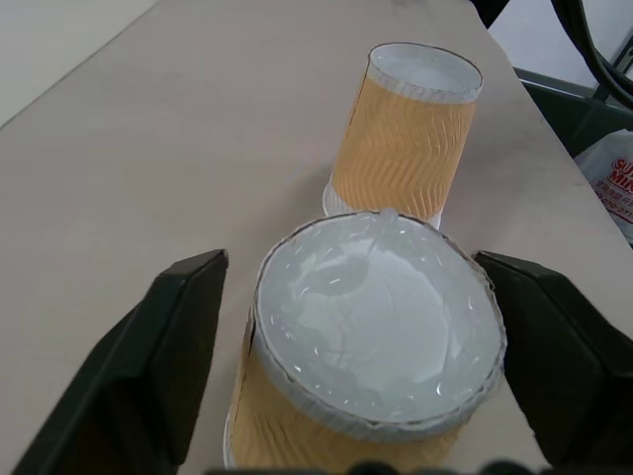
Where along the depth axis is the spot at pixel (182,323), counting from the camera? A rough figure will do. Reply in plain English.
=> From the lens, the spot at pixel (182,323) is about 0.07 metres away.
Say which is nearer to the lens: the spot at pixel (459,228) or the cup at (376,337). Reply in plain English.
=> Of the spot at pixel (459,228) and the cup at (376,337), the camera is closer to the cup at (376,337).
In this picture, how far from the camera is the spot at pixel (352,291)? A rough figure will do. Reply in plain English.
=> The camera depth at the spot at pixel (352,291) is 0.08 metres.
